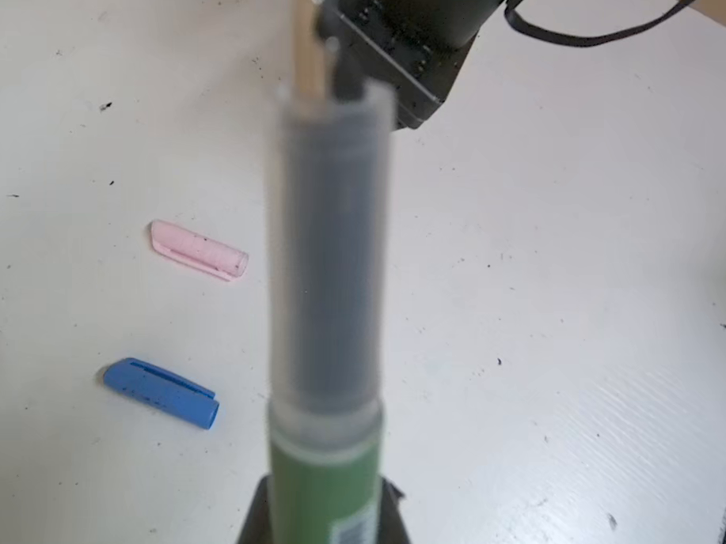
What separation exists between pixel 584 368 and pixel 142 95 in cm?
32.1

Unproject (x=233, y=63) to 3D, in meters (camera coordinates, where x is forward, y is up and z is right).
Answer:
(0.367, 0.143, -0.095)

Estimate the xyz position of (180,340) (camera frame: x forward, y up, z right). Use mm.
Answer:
(283, -33, -98)

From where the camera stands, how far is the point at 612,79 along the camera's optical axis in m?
0.426

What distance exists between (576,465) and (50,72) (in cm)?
39.4

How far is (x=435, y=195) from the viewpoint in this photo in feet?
1.151

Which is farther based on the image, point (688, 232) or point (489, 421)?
point (688, 232)

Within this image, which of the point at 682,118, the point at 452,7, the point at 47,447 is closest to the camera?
the point at 452,7

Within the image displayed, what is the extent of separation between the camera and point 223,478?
26.2 cm

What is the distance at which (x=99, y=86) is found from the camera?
33.9 centimetres

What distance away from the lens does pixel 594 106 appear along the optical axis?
410 mm

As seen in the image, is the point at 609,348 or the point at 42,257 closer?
the point at 42,257

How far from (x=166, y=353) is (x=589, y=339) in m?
0.241

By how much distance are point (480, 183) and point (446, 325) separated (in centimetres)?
10.0

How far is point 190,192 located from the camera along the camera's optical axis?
320 mm

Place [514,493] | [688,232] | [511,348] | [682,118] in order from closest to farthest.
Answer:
[514,493]
[511,348]
[688,232]
[682,118]

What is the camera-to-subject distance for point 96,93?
13.23 inches

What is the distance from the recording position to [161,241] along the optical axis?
0.298 m

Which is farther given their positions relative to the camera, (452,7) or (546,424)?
(546,424)

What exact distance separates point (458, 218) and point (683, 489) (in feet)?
0.584

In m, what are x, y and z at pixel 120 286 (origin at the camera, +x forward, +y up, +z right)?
(0.289, -0.007, -0.135)

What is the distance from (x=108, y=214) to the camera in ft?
0.996

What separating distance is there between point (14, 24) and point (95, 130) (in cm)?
11.4
